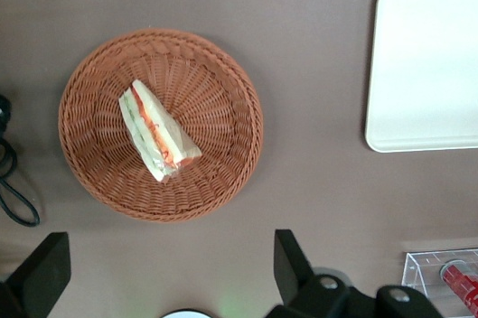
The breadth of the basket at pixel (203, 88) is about 29 cm.
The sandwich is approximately 6 cm in width.
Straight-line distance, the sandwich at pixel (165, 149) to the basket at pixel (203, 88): 12 cm.
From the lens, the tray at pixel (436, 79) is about 55 cm away.
